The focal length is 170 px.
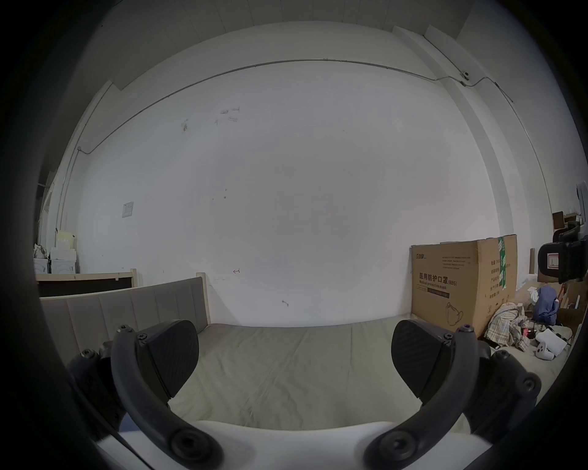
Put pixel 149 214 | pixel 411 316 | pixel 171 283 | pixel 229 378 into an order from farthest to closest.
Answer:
1. pixel 149 214
2. pixel 411 316
3. pixel 171 283
4. pixel 229 378

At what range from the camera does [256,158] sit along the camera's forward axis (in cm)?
124.2

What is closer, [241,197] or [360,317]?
[360,317]

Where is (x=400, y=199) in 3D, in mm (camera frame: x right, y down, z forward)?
(788, -269, 1129)

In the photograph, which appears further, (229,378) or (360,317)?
(360,317)

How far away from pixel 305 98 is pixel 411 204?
130.3 centimetres

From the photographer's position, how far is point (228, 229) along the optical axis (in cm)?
119.8

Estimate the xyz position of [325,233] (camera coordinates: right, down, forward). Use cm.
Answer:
(20.6, -1.5, 114.8)

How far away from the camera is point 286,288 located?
44.37 inches

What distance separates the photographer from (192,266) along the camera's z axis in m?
1.189

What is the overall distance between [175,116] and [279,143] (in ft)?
4.760

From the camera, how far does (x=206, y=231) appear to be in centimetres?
121.1

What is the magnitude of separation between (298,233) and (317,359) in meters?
0.772

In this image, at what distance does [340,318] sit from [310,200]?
0.845 metres

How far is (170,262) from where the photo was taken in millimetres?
1208

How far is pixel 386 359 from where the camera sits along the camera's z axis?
565 millimetres

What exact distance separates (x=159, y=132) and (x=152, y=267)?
5.046ft

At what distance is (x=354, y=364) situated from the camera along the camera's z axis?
0.576 metres

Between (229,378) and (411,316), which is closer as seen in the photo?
(229,378)

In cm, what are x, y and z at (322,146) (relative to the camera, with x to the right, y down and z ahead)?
(21.8, -69.1, 121.6)

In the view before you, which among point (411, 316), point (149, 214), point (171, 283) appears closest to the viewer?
point (171, 283)

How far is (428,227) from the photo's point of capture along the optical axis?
1.087 metres

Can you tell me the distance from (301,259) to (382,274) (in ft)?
1.887
